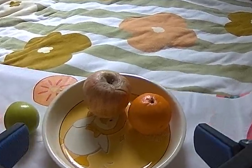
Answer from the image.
Prompt: What is the depth value of the bowl at (177, 125)?
Response: 34.4 cm

Prompt: In the real world, how wide is the wrinkled apple at (106, 94)?
Response: 6.6 cm

Prompt: Before I do anything, I need to know how wide the large orange at (149, 113) is.
Response: 6.1 cm

Prompt: Distance between the bowl at (177, 125) and the large orange at (149, 113) please
Response: 4.7 cm

Prompt: What depth does the camera see the wrinkled apple at (106, 94) at?
Response: 34.9 cm

Prompt: Camera distance of the large orange at (149, 113)?
Response: 33.5 cm

